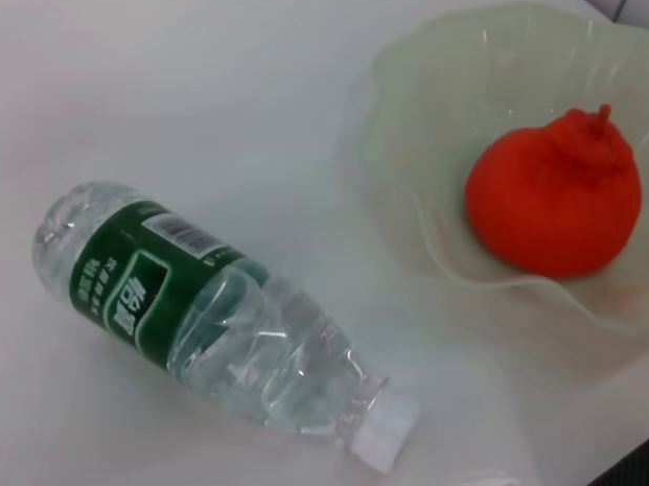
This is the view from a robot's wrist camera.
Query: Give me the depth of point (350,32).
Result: Approx. 0.449 metres.
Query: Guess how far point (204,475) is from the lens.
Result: Approx. 0.263 metres.
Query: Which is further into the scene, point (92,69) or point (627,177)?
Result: Point (92,69).
